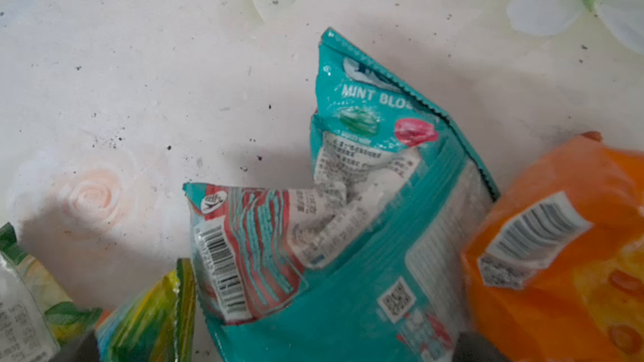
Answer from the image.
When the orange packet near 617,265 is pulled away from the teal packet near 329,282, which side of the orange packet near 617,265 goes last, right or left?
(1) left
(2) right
1
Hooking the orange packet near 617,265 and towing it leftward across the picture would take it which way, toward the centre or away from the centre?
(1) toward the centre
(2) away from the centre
1
